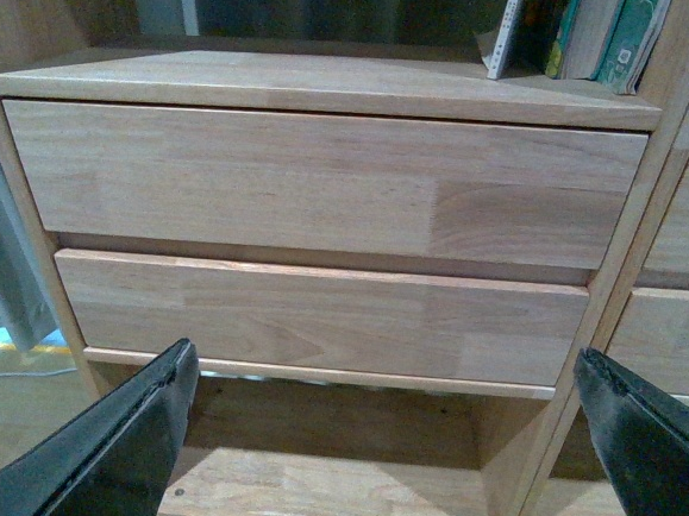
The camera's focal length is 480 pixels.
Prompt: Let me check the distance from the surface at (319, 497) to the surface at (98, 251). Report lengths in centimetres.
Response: 54.2 cm

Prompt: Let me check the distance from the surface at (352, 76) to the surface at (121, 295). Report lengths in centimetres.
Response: 33.9 cm

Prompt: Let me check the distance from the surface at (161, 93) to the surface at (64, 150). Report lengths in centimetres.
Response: 11.6 cm

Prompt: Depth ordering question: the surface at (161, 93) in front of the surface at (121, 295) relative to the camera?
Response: yes

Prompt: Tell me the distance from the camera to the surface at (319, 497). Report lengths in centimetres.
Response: 78.6 cm

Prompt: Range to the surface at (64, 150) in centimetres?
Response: 43.5 cm

